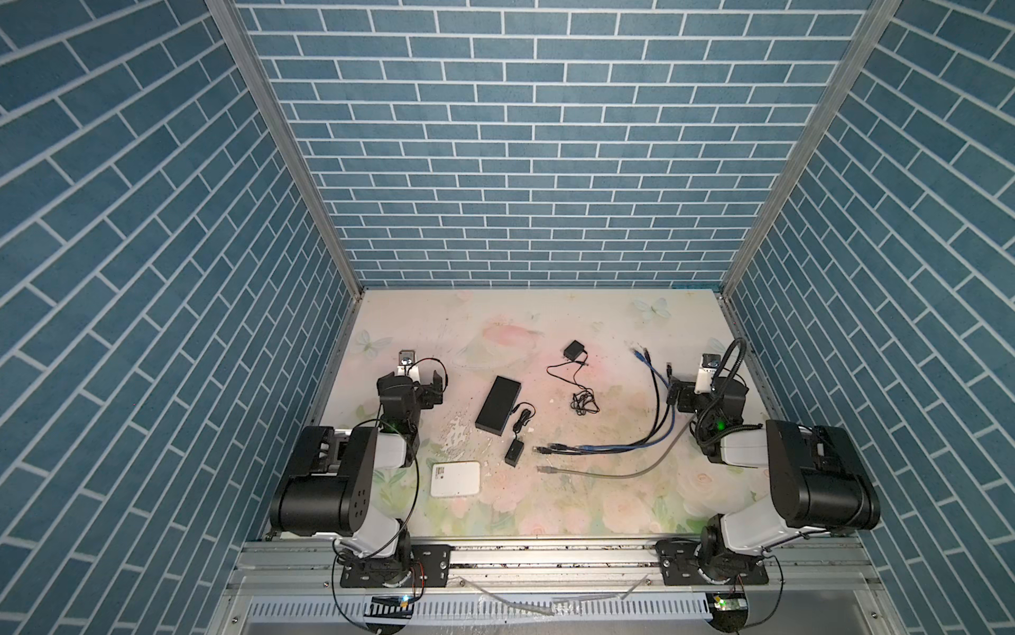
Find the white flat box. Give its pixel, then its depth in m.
(447, 478), 0.844 m
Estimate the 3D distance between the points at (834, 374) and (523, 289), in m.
0.837
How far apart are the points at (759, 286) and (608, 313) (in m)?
0.436
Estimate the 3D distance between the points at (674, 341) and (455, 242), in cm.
69.8
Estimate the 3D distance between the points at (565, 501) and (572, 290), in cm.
64.2
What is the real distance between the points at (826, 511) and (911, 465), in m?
0.393
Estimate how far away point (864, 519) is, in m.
0.450
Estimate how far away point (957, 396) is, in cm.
60.3
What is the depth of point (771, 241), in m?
1.081
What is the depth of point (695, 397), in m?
0.862
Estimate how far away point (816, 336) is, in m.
0.895
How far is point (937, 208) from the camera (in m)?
0.628
